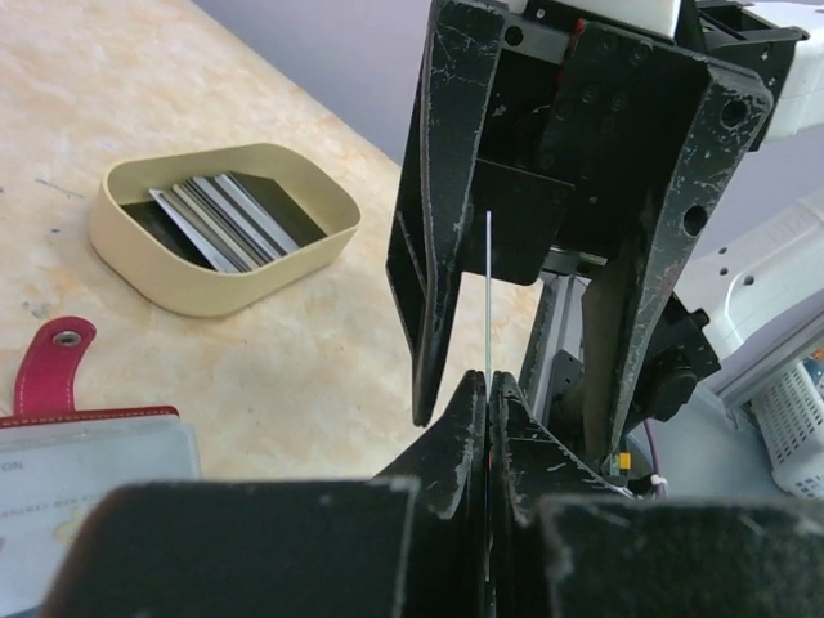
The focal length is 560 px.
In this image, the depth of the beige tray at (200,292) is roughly 31.4 cm.
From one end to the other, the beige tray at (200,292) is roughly 19.1 cm.
